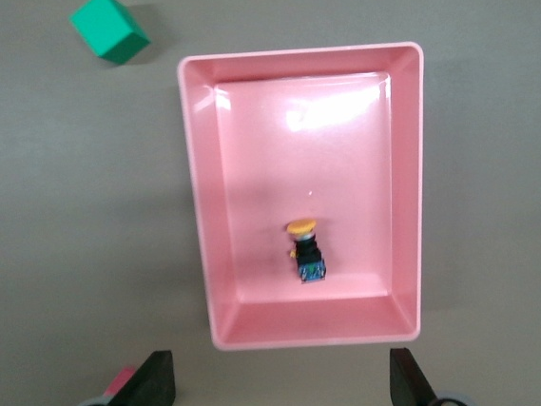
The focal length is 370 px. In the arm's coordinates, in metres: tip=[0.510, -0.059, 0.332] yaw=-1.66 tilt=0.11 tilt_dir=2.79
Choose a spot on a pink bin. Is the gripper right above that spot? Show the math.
Pink bin: pixel (299, 133)
Spot straight below the gripper: (302, 210)
Offset right in the image ≈ -0.003 m
Offset up in the image ≈ 0.100 m
Image right, in the arm's axes = (cos(yaw), sin(yaw)) = (cos(-1.66), sin(-1.66)) = (-0.089, -0.996)
Image up, in the arm's axes = (-sin(yaw), cos(yaw)) = (0.996, -0.089)
Move = offset right * image right + offset up * image up = -0.003 * (-0.089, -0.996) + 0.100 * (0.996, -0.089) = (0.100, -0.006) m
Goal = tip + move = (0.510, -0.059) + (0.100, -0.006) = (0.610, -0.065) m
Distance to move = sqrt(0.100^2 + (-0.006)^2) = 0.100 m
Lined up (within 0.02 m)? 0.100 >= 0.02, so no
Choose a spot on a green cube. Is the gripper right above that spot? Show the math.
Green cube: pixel (105, 22)
Spot straight below the gripper: (302, 210)
Offset right in the image ≈ -0.207 m
Offset up in the image ≈ 0.219 m
Image right, in the arm's axes = (cos(yaw), sin(yaw)) = (cos(-1.66), sin(-1.66)) = (-0.089, -0.996)
Image up, in the arm's axes = (-sin(yaw), cos(yaw)) = (0.996, -0.089)
Move = offset right * image right + offset up * image up = -0.207 * (-0.089, -0.996) + 0.219 * (0.996, -0.089) = (0.237, 0.187) m
Goal = tip + move = (0.510, -0.059) + (0.237, 0.187) = (0.747, 0.128) m
Distance to move = sqrt(0.237^2 + 0.187^2) = 0.302 m
Lined up (within 0.02 m)? 0.302 >= 0.02, so no
